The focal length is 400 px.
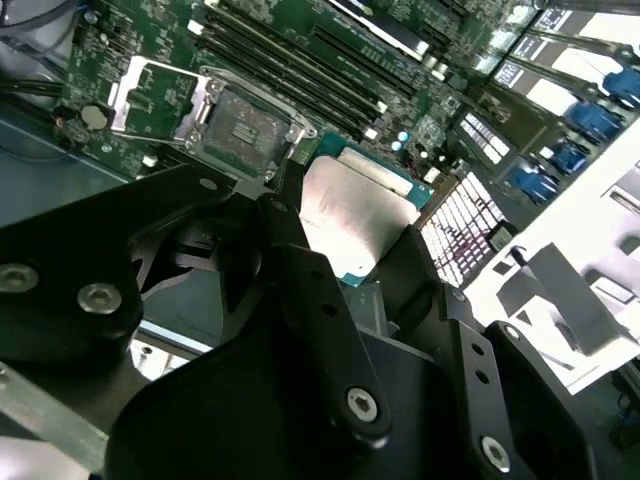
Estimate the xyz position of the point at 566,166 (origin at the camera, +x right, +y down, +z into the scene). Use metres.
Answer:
(0.134, -0.038, 0.212)

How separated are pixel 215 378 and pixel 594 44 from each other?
10.05 inches

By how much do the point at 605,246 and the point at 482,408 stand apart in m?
0.410

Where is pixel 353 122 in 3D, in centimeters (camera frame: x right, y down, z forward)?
(2.8, -9.3, 32.1)

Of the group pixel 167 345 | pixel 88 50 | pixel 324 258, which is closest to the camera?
pixel 324 258

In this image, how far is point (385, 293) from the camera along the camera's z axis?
15.2 centimetres

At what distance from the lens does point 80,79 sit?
1.026 feet

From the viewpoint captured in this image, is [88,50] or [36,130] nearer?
[88,50]

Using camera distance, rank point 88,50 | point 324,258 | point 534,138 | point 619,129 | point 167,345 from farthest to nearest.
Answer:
point 88,50 > point 167,345 > point 534,138 > point 619,129 > point 324,258

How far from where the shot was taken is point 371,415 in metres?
0.064

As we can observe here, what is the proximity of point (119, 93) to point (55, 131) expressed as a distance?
4.56 inches

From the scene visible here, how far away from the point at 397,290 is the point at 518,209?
124 millimetres

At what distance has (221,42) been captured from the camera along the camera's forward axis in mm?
292

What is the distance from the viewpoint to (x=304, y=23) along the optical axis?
0.938ft

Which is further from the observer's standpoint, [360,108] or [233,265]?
[360,108]

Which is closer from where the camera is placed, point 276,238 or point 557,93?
point 276,238

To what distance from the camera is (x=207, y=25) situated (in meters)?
0.280

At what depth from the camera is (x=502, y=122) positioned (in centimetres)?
25.2

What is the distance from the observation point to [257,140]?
13.04 inches

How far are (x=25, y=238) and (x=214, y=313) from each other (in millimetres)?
222

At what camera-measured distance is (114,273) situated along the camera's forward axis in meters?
0.071

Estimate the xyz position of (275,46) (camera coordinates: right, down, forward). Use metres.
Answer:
(-0.032, -0.142, 0.293)

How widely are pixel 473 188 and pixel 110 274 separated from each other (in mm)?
267
